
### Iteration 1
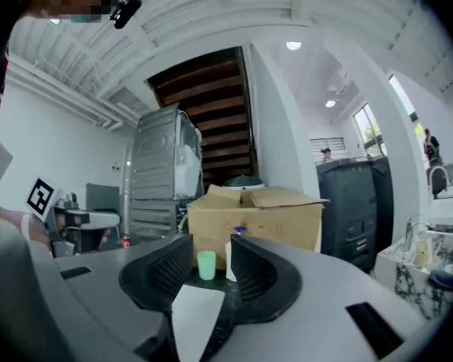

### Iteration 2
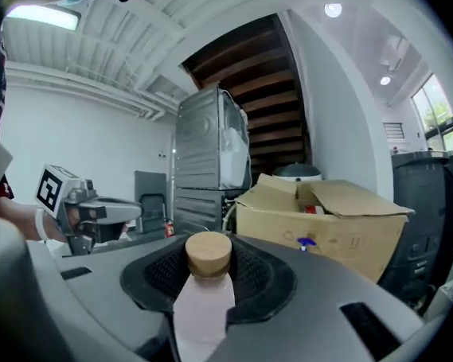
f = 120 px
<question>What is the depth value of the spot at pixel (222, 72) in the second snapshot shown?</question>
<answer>48.2 inches</answer>
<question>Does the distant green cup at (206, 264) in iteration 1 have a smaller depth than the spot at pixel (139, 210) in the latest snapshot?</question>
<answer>No</answer>
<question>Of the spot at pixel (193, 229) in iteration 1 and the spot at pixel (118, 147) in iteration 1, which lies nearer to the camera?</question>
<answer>The spot at pixel (193, 229) in iteration 1</answer>
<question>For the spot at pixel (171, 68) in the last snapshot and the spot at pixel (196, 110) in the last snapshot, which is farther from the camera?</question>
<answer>The spot at pixel (171, 68) in the last snapshot</answer>
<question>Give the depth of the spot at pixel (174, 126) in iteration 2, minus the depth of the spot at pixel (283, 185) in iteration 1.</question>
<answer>60.7 inches</answer>
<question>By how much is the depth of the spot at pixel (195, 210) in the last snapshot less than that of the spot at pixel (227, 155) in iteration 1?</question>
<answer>51.4 inches</answer>
